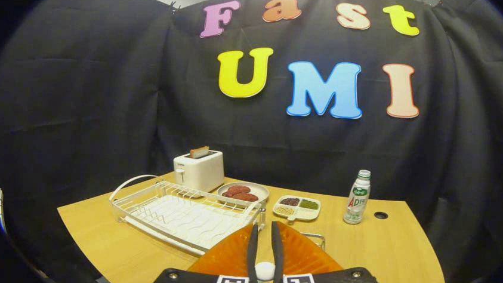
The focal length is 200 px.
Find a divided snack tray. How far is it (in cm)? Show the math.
Pixel: (298, 208)
Edges: (273, 206), (320, 211)
Size in pixels = sqrt((320 - 273)^2 + (211 - 206)^2) = 47 px
Actual size ≈ 15.9 cm
Depth = focal length * actual size / size in pixels = 200 * 15.9 / 47 = 67.7 cm
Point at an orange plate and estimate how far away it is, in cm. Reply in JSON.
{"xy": [231, 257], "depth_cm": 8.3}
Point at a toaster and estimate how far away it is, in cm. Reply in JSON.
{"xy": [198, 169], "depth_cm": 68.1}
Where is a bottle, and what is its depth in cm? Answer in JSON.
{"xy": [357, 197], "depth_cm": 51.2}
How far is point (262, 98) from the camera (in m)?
0.905
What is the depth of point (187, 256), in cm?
35.8
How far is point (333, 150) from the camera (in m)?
0.846
